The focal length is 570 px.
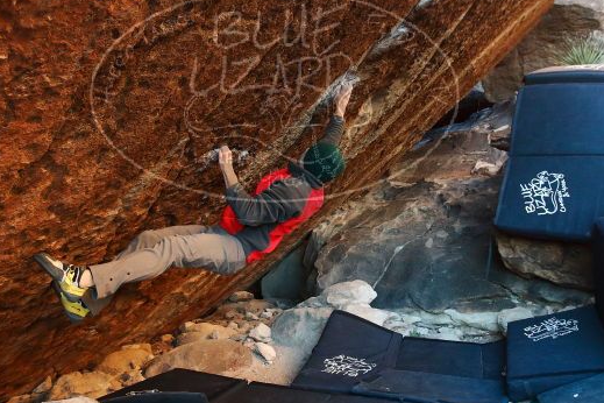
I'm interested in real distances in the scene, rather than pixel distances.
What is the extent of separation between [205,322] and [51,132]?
331 cm

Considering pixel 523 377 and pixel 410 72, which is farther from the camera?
pixel 410 72

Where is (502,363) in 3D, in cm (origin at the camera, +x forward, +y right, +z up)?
(337, 117, -95)

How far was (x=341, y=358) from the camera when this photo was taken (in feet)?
11.7

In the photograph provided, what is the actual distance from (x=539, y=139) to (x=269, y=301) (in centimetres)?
291

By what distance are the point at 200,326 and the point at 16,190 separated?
289cm

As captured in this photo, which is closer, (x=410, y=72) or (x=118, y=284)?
(x=118, y=284)

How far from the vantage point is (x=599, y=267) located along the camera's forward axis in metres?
3.23

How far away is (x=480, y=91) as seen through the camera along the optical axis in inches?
312

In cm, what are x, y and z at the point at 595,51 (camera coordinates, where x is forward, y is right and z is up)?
(637, 316, 161)

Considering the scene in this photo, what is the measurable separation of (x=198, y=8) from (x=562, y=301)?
3.08 metres

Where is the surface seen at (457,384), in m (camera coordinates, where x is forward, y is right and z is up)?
(3.15, 0.86, -1.01)

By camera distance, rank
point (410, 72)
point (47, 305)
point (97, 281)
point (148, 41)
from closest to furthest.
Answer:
point (148, 41) → point (97, 281) → point (47, 305) → point (410, 72)

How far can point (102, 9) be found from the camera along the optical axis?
1548 mm

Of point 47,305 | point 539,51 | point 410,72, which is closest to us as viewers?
point 47,305

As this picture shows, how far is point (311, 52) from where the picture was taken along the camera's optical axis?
8.81 ft

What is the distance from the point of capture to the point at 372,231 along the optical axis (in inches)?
197

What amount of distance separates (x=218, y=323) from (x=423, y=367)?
1950 mm

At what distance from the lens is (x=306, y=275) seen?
18.7ft

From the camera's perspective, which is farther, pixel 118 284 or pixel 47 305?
pixel 47 305

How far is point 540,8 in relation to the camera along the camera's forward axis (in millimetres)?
5773

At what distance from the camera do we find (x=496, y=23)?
14.5 feet

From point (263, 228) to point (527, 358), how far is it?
5.27ft
